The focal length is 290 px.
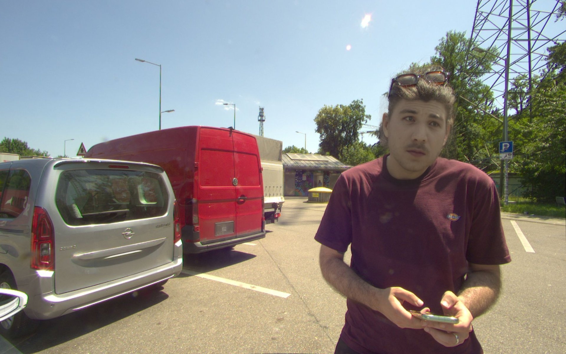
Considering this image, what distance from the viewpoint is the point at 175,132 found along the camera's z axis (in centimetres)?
531

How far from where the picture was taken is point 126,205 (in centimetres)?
339

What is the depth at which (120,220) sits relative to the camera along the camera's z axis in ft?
10.6

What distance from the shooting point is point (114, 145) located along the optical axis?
6.67 metres

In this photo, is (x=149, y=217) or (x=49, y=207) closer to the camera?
(x=49, y=207)

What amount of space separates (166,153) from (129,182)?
138 centimetres

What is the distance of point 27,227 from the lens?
2.69 meters

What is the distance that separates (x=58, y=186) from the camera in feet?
9.34

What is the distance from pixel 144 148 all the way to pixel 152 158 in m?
0.40

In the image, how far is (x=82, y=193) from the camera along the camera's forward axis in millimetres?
3248

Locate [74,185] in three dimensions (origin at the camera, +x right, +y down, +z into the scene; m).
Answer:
(-2.27, 0.03, 3.14)

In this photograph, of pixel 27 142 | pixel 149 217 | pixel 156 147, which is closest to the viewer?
pixel 149 217

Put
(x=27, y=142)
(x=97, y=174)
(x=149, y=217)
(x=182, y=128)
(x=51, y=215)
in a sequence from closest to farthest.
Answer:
(x=51, y=215) → (x=97, y=174) → (x=149, y=217) → (x=182, y=128) → (x=27, y=142)

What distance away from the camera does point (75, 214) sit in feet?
9.83

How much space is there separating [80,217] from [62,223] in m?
0.22

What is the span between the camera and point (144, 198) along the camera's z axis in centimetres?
364

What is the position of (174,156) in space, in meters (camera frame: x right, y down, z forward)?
(-1.95, -0.44, 5.23)

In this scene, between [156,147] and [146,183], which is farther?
[156,147]

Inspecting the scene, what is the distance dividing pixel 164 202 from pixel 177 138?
1723 mm

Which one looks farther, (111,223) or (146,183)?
(146,183)

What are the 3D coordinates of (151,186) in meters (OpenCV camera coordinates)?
(-1.68, 0.05, 3.67)

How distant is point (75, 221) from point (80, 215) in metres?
0.25

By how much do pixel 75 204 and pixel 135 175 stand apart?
666mm
